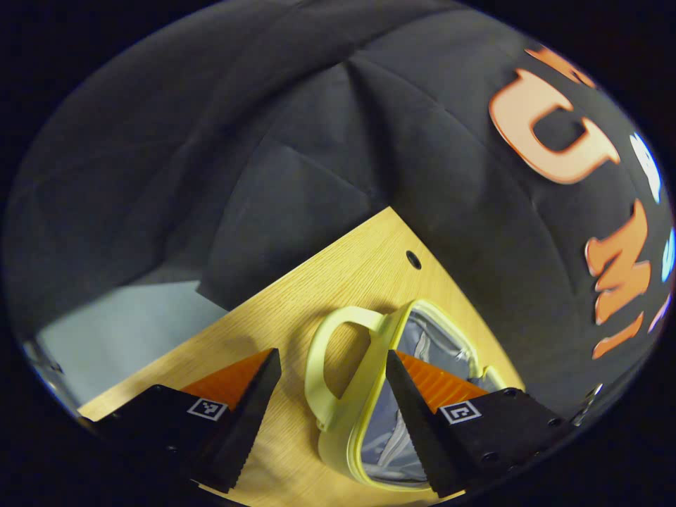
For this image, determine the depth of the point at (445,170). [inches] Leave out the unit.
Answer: 20.0
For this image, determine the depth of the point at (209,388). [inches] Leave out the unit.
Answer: 3.1
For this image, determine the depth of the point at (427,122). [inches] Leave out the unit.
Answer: 18.1
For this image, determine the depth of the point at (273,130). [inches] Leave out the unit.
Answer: 20.8
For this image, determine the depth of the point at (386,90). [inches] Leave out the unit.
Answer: 17.5
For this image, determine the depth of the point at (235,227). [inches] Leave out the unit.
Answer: 27.2
